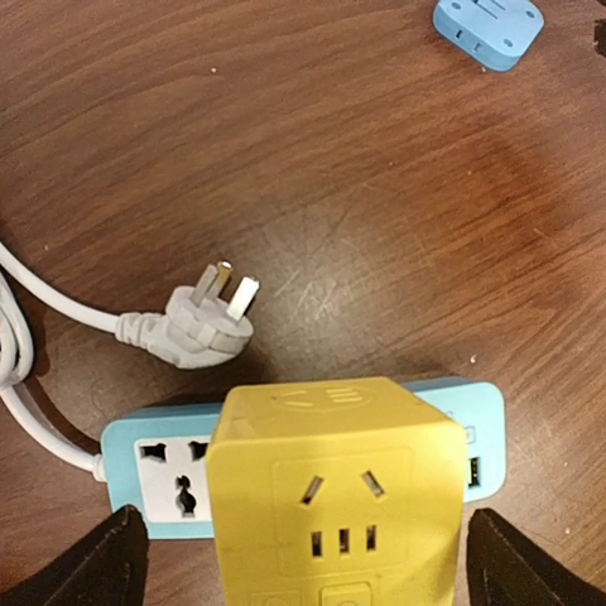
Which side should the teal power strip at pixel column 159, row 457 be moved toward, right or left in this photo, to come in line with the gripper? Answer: right
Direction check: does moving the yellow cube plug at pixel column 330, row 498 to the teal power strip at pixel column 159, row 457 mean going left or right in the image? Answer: left
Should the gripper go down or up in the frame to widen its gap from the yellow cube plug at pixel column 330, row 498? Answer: down
